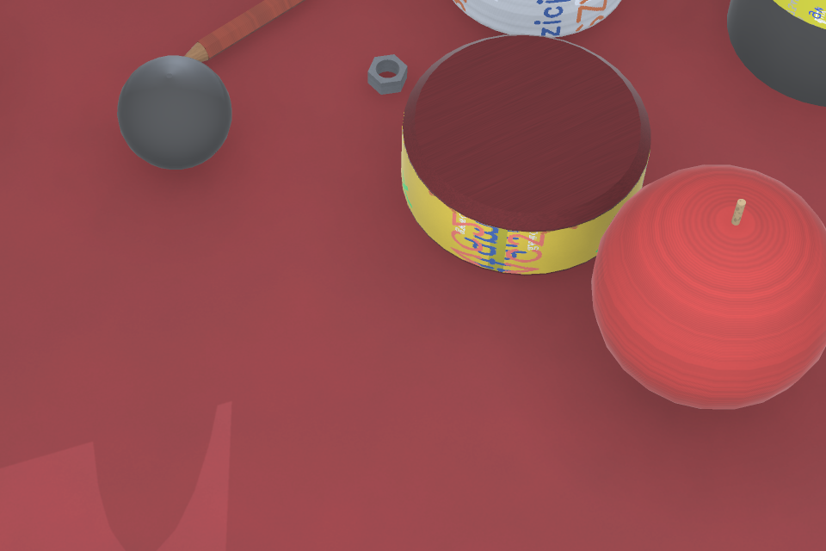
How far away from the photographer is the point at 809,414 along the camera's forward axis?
55.8cm

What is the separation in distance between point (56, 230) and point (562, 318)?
0.178m

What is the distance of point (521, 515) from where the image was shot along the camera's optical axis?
21.08 inches

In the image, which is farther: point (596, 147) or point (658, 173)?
point (658, 173)

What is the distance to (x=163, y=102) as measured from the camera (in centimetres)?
57.6

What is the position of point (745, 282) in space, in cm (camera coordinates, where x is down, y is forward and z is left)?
(0.2, 50.4, -9.8)

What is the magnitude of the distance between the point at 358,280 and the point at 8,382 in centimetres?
12.1

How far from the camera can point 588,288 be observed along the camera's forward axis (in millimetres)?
583

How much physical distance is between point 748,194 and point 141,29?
249mm

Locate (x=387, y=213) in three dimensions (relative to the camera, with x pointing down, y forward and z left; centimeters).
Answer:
(-2.2, 59.8, 0.9)

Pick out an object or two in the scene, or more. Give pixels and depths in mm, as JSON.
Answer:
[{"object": "ball", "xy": [174, 112], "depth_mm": 576}]

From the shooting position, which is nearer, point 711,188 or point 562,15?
point 711,188

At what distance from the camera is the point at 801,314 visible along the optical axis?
509 millimetres

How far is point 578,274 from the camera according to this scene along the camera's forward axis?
58.6 centimetres

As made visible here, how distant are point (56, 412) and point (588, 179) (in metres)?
0.190

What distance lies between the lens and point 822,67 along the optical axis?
2.010 feet

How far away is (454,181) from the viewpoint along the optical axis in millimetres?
563

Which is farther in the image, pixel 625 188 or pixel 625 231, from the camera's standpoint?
pixel 625 188
